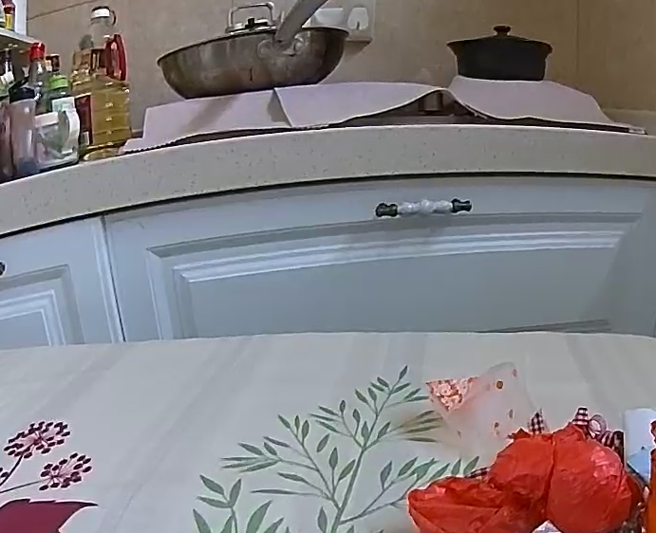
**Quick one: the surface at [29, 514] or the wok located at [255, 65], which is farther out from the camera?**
the wok located at [255, 65]

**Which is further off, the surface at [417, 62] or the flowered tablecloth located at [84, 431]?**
the surface at [417, 62]

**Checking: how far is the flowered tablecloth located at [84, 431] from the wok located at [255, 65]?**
62.9 cm

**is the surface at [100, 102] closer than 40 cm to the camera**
no

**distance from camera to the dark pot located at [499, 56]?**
96.0 cm

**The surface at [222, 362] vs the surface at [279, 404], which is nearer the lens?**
the surface at [279, 404]

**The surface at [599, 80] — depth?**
118.1 cm

